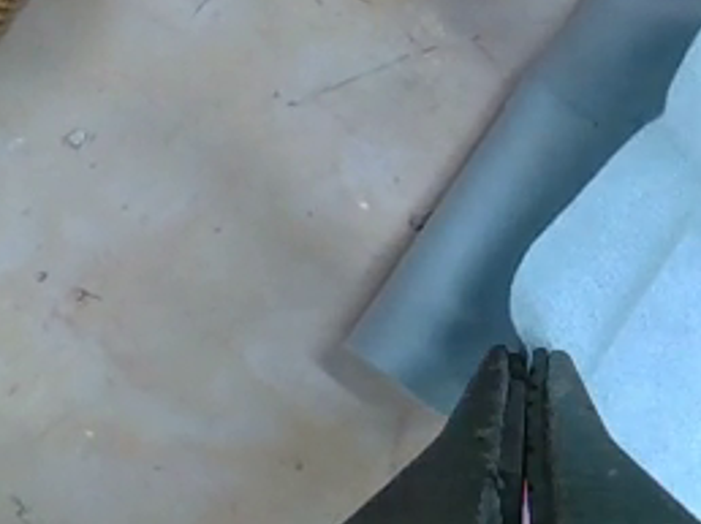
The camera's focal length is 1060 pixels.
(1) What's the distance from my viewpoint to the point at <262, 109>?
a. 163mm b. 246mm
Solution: a
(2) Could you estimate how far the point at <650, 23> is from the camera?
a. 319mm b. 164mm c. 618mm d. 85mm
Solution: b
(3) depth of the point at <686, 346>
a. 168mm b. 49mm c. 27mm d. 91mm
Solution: a
